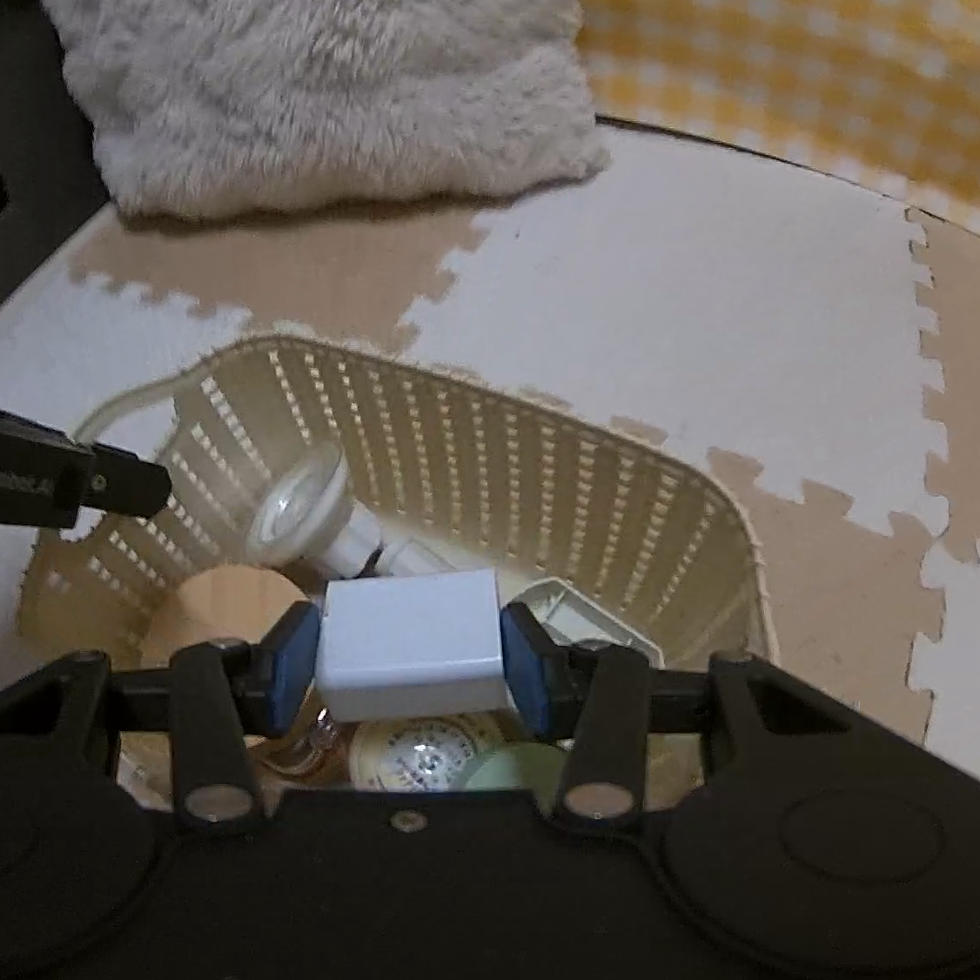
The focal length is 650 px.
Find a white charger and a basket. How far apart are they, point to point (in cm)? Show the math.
White charger: pixel (402, 647), depth ~ 13.5 cm
Basket: pixel (523, 490), depth ~ 20.8 cm
Offset in the image plane ~ 4.8 cm
Depth offset = 20.8 - 13.5 = 7.3 cm
Total distance = sqrt(offset in the image plane**2 + depth offset**2) = sqrt(4.8**2 + 7.3**2) = 8.7 cm
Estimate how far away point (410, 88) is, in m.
0.33
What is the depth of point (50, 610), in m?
0.17
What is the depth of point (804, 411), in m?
0.27
